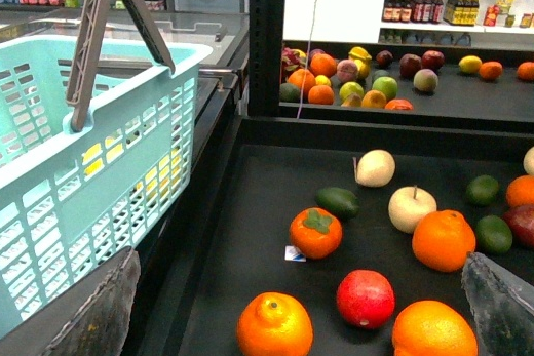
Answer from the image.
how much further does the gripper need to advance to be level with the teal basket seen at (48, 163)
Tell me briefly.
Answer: 16 centimetres forward.
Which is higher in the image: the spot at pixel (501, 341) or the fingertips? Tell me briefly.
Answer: In the image, the fingertips appear higher than the spot at pixel (501, 341).
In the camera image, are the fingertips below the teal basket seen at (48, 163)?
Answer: Yes.
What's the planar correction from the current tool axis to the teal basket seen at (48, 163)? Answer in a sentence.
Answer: The gripper should go 15 centimetres left and 6 centimetres down.
